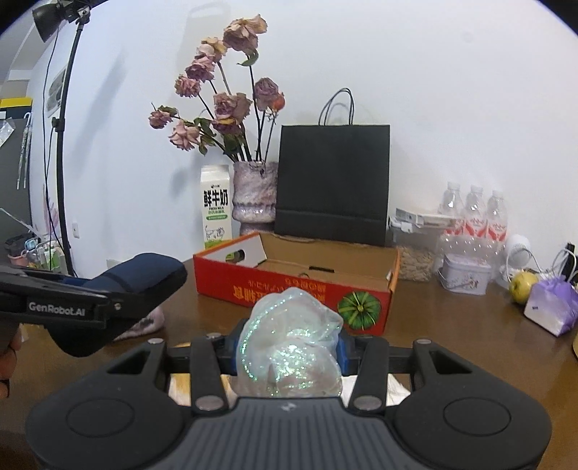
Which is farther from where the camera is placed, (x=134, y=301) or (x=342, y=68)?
(x=342, y=68)

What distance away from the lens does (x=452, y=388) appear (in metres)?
0.06

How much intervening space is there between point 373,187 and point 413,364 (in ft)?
1.60

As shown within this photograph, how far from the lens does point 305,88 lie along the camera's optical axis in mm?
606

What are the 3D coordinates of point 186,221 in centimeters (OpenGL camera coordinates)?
(-35.2, 13.2, -85.9)

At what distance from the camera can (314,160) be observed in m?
0.55

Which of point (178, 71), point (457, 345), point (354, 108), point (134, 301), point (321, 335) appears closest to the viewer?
point (321, 335)

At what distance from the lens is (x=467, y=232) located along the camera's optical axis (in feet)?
1.69

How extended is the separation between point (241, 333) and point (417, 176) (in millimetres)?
620

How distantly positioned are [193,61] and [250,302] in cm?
50.9

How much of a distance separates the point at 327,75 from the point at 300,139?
229 millimetres

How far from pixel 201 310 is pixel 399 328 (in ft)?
1.01

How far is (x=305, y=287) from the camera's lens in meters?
0.36

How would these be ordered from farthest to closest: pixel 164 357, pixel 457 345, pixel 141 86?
pixel 141 86 > pixel 457 345 > pixel 164 357

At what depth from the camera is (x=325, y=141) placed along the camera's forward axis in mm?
534

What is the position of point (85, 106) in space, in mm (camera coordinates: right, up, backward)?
(-1091, 820, -928)

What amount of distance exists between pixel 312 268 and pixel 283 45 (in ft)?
2.07

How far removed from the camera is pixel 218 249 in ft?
1.64

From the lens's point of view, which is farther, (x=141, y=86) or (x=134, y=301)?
(x=141, y=86)

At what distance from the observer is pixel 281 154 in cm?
57.8

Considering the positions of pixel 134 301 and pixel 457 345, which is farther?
pixel 457 345

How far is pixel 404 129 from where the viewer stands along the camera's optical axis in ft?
1.82

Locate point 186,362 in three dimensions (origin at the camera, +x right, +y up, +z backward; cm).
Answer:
(-3.7, -3.7, -8.7)
